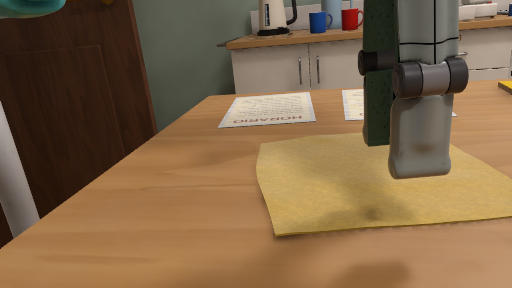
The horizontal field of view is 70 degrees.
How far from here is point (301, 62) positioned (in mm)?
1757

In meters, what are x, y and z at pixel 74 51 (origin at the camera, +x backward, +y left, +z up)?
(-1.289, 0.635, 0.324)

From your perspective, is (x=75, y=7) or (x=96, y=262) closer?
(x=96, y=262)

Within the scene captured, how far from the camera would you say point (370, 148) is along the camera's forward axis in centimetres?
31.5

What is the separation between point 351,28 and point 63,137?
1.337m

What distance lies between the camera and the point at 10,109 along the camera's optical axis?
4.548ft

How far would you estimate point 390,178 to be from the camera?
10.13 inches

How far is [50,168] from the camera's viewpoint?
1.459m

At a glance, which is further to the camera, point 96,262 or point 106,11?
point 106,11

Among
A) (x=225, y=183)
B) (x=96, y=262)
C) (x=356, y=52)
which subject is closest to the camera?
(x=96, y=262)

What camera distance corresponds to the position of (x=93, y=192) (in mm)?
287

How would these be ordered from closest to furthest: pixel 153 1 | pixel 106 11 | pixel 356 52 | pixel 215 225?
1. pixel 215 225
2. pixel 106 11
3. pixel 356 52
4. pixel 153 1

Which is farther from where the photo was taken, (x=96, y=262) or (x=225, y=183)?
(x=225, y=183)

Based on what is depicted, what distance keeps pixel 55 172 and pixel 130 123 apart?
392mm

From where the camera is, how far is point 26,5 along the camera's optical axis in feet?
0.794

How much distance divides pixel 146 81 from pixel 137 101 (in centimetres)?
8.0

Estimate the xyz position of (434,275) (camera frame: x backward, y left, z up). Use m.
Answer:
(-0.166, -0.080, -0.059)

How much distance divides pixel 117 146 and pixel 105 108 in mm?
150

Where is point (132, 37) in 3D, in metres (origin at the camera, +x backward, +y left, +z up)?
(-1.260, 0.422, 0.364)

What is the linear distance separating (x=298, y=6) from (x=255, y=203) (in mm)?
2098

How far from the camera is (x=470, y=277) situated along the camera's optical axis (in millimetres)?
163

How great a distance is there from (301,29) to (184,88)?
2.903ft

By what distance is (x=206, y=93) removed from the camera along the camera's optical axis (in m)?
2.509
